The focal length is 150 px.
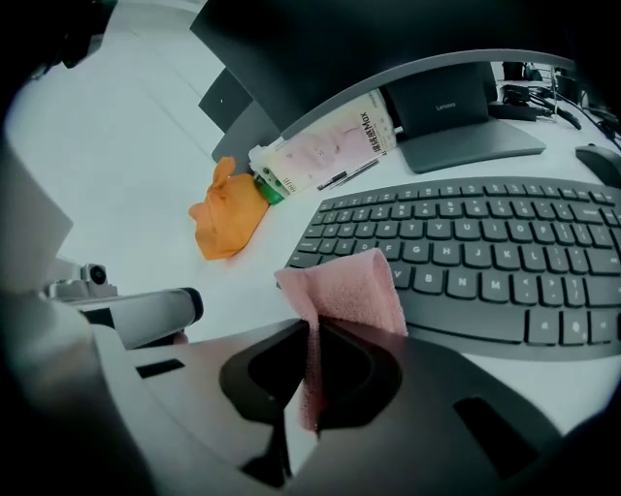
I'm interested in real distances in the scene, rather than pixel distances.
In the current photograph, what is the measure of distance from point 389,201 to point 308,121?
0.179 metres

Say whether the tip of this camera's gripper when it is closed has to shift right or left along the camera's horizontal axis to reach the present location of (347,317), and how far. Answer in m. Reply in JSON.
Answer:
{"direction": "right", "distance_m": 0.032}

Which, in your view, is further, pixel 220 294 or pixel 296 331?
pixel 220 294

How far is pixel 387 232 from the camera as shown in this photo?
0.107 meters

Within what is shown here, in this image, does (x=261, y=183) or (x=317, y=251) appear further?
(x=261, y=183)

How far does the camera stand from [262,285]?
191 mm

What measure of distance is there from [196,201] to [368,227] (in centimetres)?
75.0

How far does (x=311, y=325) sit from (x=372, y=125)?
1.036 feet

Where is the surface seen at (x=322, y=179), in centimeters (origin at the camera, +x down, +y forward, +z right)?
(-15.3, 31.6, 2.0)

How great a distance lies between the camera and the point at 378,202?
0.133m

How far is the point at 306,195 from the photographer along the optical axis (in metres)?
0.311

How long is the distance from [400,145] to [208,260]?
467 millimetres

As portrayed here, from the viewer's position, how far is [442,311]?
58mm

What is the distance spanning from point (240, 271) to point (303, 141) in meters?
0.284

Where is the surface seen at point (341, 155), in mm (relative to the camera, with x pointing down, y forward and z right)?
(-184, 265, 55)

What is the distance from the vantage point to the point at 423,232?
8.9 centimetres

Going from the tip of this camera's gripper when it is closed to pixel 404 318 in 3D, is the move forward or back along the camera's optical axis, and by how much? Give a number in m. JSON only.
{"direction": "back", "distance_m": 0.029}

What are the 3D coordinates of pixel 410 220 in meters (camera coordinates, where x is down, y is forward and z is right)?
(-0.020, 0.100, 0.074)

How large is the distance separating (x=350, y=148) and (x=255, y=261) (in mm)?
280

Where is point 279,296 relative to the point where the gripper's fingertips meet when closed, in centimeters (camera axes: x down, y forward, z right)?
(0.3, 5.0, -3.1)

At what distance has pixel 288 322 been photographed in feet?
0.320

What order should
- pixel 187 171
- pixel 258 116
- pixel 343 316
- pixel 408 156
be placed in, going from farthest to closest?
1. pixel 187 171
2. pixel 258 116
3. pixel 408 156
4. pixel 343 316

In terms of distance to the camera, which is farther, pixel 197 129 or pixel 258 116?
pixel 197 129

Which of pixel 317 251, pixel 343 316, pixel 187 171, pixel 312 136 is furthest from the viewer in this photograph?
pixel 187 171

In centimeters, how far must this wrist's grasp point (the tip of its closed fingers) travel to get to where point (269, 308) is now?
6.7

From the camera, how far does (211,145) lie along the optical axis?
2.088 feet

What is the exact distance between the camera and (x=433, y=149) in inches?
5.96
